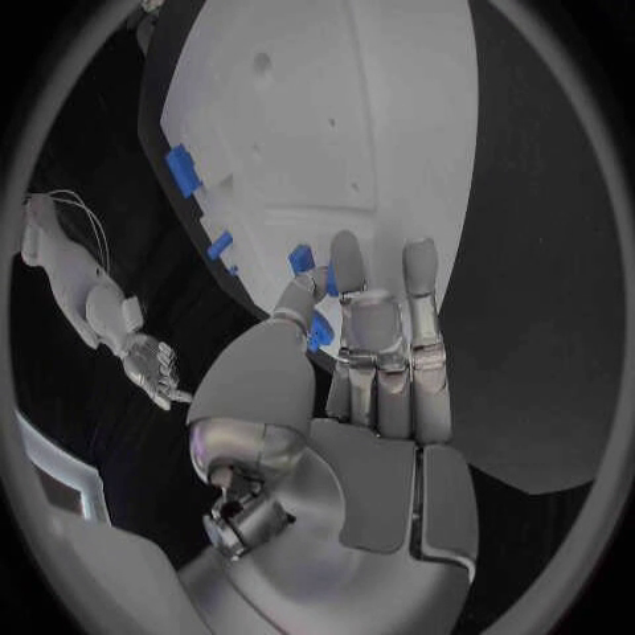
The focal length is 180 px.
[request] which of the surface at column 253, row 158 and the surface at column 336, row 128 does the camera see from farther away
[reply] surface at column 253, row 158
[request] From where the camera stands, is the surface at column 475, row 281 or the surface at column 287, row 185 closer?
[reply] surface at column 475, row 281
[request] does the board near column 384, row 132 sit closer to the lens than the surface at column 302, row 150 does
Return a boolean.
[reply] true
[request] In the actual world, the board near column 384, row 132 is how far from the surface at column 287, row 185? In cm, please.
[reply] 7.3
